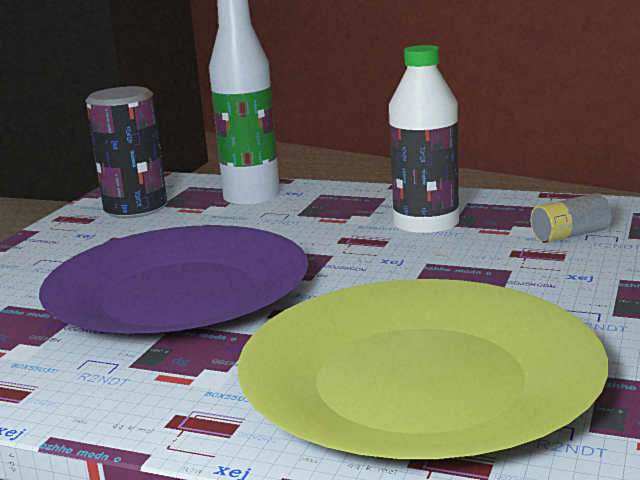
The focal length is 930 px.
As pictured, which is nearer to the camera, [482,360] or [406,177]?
[482,360]

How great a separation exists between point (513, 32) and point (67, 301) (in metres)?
3.052

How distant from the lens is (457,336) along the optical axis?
652mm

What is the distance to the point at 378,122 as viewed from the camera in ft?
13.233

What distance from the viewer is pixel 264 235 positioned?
2.680 feet

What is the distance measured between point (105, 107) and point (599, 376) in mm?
548

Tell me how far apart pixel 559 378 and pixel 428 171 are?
0.979 feet

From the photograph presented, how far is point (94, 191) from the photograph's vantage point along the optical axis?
1037 mm

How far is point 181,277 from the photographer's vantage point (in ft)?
2.568

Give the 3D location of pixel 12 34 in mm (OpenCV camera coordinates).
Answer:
(-1178, -787, 3578)

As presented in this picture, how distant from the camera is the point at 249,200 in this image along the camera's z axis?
96.0 centimetres

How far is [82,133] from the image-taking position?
3.629 metres

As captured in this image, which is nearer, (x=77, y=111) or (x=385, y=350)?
(x=385, y=350)

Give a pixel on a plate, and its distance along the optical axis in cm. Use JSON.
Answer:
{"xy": [173, 279], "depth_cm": 78.0}

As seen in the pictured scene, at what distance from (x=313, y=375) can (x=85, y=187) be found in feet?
10.687

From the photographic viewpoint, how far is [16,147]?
377.2 cm

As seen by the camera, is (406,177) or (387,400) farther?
(406,177)

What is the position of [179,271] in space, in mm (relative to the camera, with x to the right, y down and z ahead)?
(-120, 27, 795)
